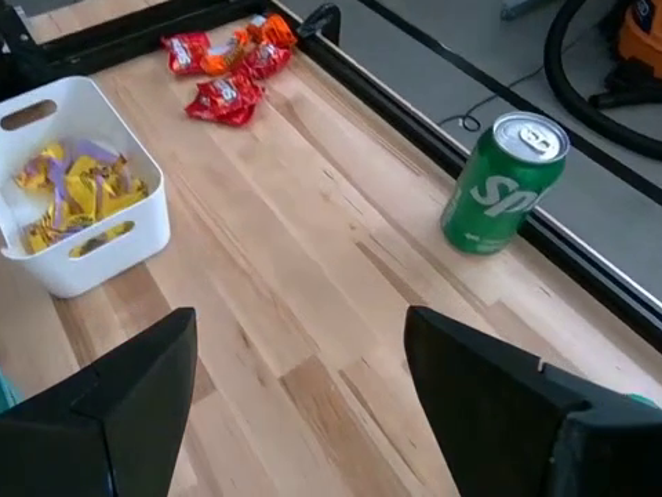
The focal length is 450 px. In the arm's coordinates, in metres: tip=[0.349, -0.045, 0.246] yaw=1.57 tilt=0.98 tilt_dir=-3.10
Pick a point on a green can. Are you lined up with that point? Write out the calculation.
Green can: at (512, 171)
Where the gripper would land if lowered vertically: (298, 484)
Offset right in the image ≈ 0.164 m
Offset up in the image ≈ 0.191 m
Image right, in the arm's axes = (cos(yaw), sin(yaw)) = (cos(1.57), sin(1.57)) = (0.001, 1.000)
Image up, in the arm's axes = (-sin(yaw), cos(yaw)) = (-1.000, 0.001)
Move = offset right × image right + offset up × image up = 0.164 × (0.001, 1.000) + 0.191 × (-1.000, 0.001) = (-0.191, 0.164) m
Goal = tip + move = (0.349, -0.045) + (-0.191, 0.164) = (0.158, 0.119) m
Distance to move = √((-0.191)² + 0.164²) = 0.252 m
Lined up (within 0.02 m)? 0.252 ≥ 0.02, so no
